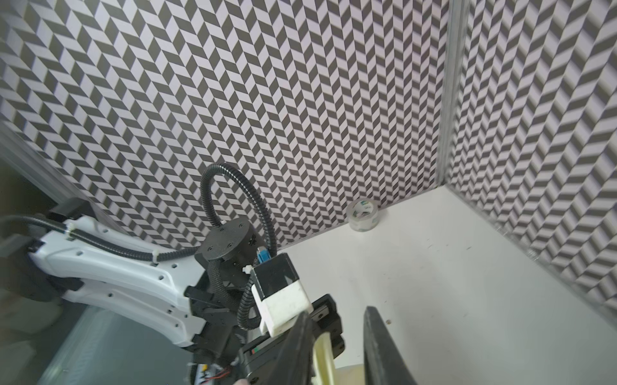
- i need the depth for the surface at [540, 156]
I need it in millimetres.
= 451
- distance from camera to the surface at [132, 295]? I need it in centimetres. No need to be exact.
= 34
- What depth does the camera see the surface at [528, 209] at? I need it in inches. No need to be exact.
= 20
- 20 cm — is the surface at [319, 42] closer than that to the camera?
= no
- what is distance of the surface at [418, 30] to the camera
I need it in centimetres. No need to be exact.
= 54
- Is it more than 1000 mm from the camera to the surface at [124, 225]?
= no
